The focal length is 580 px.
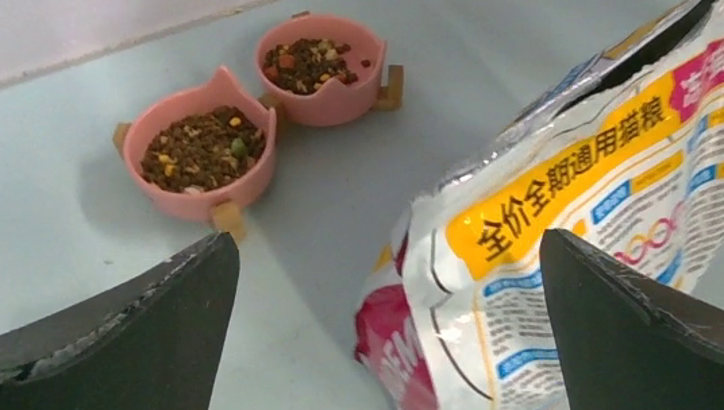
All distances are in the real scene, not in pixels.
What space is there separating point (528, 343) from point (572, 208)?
74mm

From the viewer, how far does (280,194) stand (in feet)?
1.778

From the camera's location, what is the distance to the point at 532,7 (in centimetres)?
71.9

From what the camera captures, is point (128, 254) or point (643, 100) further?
point (128, 254)

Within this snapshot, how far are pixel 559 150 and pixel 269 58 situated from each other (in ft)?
1.300

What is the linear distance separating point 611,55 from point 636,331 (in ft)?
0.672

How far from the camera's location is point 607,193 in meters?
0.291

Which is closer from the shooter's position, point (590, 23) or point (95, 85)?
point (95, 85)

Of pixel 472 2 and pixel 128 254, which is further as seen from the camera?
pixel 472 2

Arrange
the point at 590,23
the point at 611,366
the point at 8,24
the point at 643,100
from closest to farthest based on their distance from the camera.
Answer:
the point at 611,366, the point at 643,100, the point at 8,24, the point at 590,23

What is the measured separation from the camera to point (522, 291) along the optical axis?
0.894ft

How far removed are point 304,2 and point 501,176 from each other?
0.556 m

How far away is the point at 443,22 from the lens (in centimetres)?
69.6

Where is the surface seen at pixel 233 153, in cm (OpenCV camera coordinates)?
(-11.3, -4.6, 51.6)

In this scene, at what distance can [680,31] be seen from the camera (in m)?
0.262

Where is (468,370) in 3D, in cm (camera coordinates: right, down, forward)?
(5.2, 8.1, 28.7)

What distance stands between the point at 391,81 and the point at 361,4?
191mm

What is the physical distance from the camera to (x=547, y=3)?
725mm

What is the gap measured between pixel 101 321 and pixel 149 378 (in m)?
0.015

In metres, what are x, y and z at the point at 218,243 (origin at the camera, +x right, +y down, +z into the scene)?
(-0.033, 0.009, 0.137)

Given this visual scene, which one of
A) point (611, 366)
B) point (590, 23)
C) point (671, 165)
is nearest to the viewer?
point (611, 366)

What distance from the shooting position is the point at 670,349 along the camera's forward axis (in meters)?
0.079

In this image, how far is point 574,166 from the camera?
273 mm
